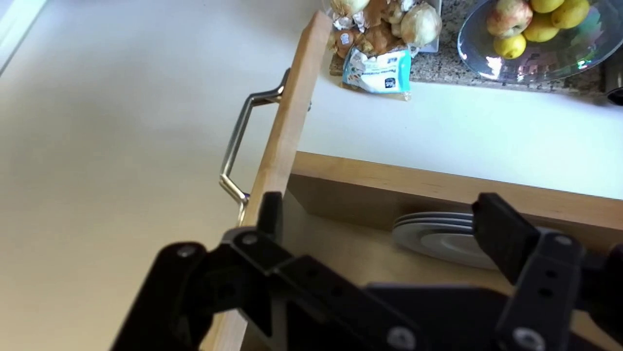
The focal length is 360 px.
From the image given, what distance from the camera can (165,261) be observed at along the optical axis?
10.2 centimetres

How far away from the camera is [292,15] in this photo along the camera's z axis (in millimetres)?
1109

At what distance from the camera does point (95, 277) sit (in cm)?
96.0

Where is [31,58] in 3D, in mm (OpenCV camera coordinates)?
(-1044, -434, 1321)

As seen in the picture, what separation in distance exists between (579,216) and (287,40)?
881mm

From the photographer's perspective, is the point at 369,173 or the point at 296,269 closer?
the point at 296,269

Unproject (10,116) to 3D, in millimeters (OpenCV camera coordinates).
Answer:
(-1054, -207, 1242)

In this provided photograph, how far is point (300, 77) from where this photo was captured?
0.236 meters

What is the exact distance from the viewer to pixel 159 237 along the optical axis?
37.64 inches

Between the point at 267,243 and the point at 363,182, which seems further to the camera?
the point at 363,182

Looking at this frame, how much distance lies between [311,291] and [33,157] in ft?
4.596

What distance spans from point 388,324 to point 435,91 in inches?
36.76

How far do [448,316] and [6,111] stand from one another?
1.635m

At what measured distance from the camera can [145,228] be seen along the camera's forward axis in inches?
38.29

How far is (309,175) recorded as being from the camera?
1.863ft

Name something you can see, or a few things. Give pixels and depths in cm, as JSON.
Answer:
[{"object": "plates", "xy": [438, 239], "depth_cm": 59.4}, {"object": "end door", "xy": [286, 126], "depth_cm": 22.4}]

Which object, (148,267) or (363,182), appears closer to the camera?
(363,182)

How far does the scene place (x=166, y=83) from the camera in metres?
1.135
